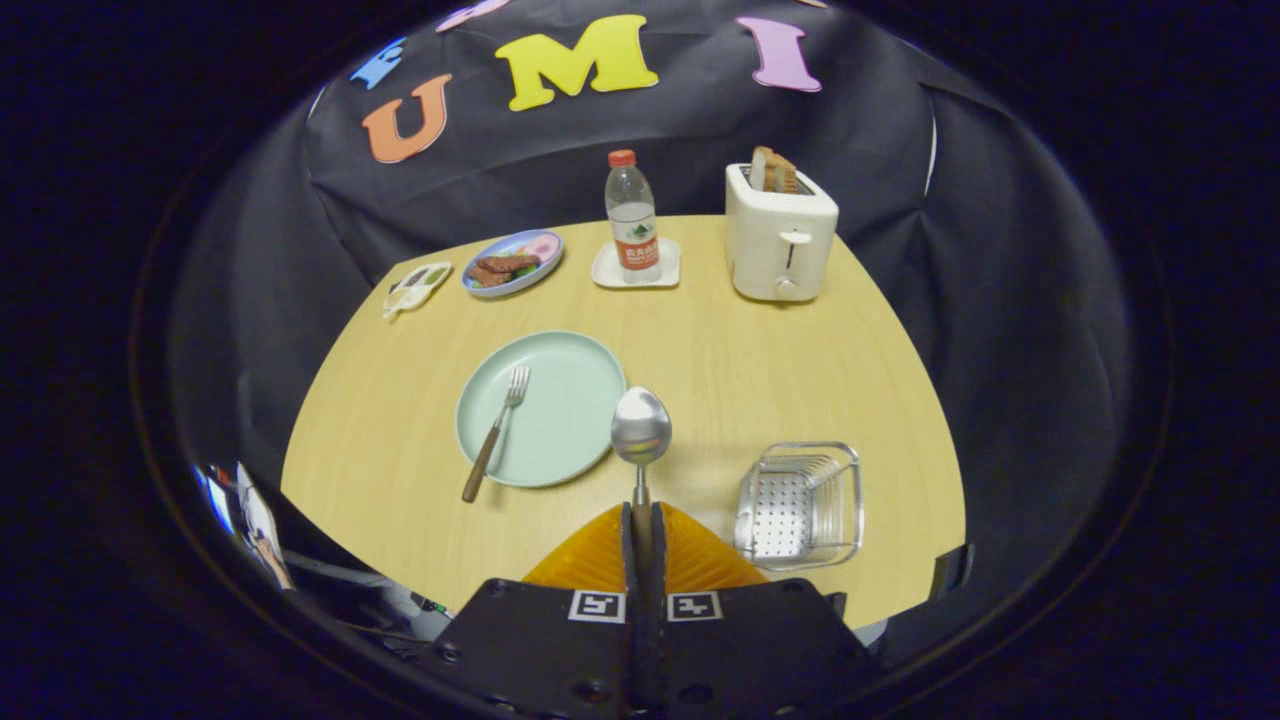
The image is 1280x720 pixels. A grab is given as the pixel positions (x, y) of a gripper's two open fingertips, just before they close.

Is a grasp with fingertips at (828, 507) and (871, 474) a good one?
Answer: Yes

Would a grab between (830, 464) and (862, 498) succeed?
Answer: No

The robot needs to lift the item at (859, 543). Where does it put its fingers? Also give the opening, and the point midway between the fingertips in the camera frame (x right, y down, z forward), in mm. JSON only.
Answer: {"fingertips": [[822, 487], [868, 476]], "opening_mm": 49, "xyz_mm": [165, 111, 216]}

